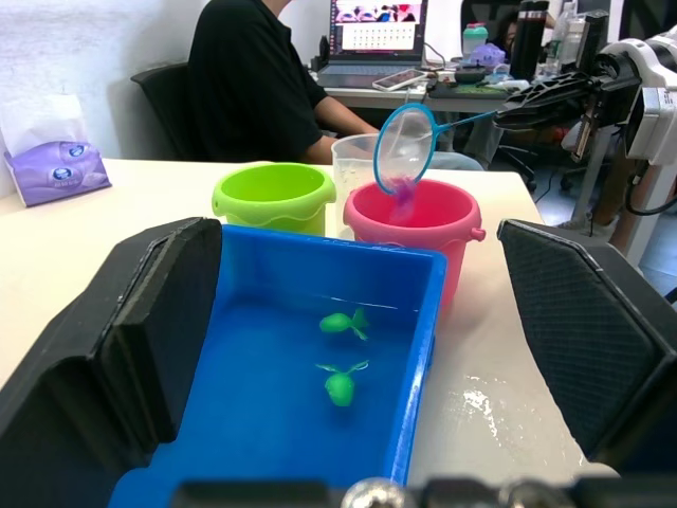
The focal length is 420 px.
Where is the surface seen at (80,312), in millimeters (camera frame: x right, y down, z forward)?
(-37, 9, 60)

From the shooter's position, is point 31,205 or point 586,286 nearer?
point 586,286

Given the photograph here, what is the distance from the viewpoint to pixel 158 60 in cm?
98.5

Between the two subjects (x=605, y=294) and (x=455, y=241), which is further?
(x=455, y=241)

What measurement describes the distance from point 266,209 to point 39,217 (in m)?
0.43

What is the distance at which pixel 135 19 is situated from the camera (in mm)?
913

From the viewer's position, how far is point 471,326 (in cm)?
35.5

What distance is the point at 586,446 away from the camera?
69 millimetres

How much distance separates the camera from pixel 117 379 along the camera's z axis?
0.192 ft

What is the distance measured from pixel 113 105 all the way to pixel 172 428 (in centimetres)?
96.4

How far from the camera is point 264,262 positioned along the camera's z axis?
35.2 cm

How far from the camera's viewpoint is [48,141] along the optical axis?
63.5cm

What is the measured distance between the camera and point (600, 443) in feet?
0.22

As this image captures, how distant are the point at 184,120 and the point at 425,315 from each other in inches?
33.22

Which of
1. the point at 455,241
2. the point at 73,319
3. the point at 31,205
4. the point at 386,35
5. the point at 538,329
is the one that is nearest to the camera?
the point at 73,319

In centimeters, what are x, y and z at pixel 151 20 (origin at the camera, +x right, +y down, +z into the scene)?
(-42.6, -53.2, 95.7)

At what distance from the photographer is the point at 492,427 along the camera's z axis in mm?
269

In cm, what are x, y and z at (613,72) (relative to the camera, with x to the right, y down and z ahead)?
(22.4, -14.4, 33.3)

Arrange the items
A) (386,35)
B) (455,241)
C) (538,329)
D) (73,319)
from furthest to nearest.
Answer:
(386,35) → (455,241) → (538,329) → (73,319)

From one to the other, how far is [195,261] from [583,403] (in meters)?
0.07

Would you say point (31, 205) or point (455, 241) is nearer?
point (455, 241)

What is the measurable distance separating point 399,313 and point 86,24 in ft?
2.82

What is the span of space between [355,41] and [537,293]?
1707mm
